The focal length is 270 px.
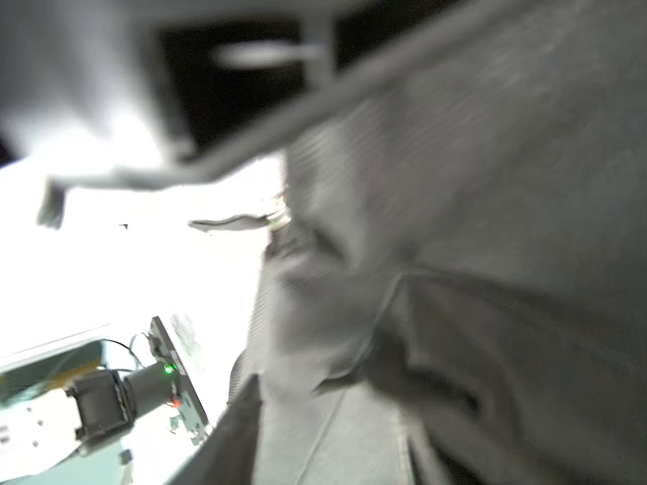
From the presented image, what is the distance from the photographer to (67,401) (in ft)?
1.10

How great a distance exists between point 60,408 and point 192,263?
0.21 metres

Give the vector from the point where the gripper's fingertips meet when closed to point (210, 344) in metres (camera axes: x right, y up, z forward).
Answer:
(-0.155, -0.081, 0.281)

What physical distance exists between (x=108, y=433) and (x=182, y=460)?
0.609 feet

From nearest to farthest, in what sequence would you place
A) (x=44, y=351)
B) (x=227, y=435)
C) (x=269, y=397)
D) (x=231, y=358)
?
(x=227, y=435) < (x=269, y=397) < (x=231, y=358) < (x=44, y=351)

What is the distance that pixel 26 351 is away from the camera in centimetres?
59.3

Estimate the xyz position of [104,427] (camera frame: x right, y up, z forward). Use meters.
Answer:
(-0.278, -0.219, 0.352)

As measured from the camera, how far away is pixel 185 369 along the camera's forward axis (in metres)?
0.44

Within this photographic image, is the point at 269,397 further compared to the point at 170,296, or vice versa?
the point at 170,296

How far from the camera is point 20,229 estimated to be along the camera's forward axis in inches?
18.77

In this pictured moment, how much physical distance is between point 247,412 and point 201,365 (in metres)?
0.38

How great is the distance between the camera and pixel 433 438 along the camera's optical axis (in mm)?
70

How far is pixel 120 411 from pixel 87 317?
0.40 metres

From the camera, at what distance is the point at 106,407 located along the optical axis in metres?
0.37

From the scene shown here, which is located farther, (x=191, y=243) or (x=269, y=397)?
(x=191, y=243)

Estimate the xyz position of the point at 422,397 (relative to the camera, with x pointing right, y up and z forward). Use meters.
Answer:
(0.035, -0.051, 0.098)

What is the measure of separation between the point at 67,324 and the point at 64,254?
0.18 metres

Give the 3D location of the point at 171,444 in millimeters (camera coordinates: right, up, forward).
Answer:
(-280, -346, 511)

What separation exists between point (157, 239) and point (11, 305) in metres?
0.37

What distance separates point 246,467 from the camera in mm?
83

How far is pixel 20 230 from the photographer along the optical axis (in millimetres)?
478

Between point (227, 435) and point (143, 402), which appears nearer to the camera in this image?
point (227, 435)

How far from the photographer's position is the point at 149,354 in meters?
0.52

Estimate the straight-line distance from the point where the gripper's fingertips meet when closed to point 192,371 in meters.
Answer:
0.41

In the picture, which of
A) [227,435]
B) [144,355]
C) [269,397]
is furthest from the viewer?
[144,355]

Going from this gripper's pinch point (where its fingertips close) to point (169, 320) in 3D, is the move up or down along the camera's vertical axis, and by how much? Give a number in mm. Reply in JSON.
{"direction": "down", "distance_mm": 71}

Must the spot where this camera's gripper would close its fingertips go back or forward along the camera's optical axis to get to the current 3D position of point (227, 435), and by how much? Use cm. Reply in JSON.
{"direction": "back", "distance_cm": 2.4}
